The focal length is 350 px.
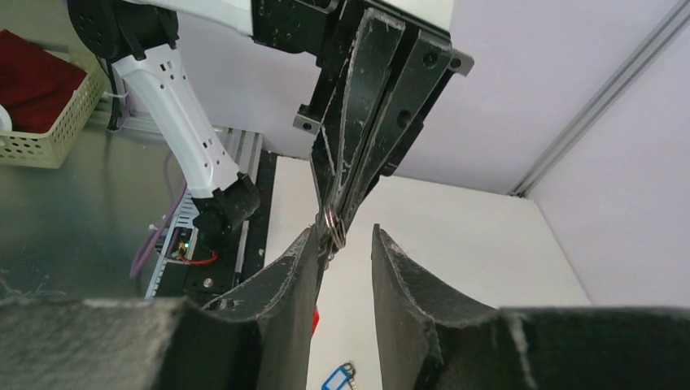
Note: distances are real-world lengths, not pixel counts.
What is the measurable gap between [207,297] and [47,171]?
1.222 ft

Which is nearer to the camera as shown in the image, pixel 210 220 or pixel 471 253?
pixel 210 220

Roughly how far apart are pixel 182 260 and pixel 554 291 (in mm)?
747

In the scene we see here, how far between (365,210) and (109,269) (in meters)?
0.469

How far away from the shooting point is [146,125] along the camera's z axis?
737mm

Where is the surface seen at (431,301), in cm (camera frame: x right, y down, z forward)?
(1.8, 2.3, 7.5)

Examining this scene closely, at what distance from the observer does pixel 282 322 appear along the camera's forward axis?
65mm

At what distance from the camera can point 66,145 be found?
2.039 feet

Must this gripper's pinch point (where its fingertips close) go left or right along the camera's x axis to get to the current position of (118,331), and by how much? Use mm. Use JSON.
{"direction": "left", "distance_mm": 19}

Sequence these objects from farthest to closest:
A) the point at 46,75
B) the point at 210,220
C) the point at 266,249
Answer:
the point at 46,75, the point at 266,249, the point at 210,220

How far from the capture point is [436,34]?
184mm

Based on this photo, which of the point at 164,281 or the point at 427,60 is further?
the point at 164,281

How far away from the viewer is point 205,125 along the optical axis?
1.522 ft

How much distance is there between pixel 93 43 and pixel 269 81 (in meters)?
0.381

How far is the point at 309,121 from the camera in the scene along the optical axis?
0.236 metres

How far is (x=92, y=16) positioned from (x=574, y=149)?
3.188 ft

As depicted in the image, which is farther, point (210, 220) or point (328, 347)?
point (328, 347)

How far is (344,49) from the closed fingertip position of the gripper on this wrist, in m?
0.110

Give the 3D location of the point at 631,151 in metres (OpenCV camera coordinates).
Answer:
(0.594, -0.092, 0.728)

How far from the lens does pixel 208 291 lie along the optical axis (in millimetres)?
539

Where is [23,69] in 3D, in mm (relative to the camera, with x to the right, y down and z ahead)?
(-614, -238, 658)

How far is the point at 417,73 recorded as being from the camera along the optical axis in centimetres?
18.3

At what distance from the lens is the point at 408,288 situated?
0.084m

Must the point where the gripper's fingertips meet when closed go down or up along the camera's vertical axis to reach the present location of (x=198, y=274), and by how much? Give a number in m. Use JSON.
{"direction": "down", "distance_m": 0.108}

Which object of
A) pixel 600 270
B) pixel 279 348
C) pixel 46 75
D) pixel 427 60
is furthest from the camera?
pixel 600 270

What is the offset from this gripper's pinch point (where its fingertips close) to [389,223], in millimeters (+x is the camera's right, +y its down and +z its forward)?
(90, 43, 604)

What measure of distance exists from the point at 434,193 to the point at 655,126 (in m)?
0.453
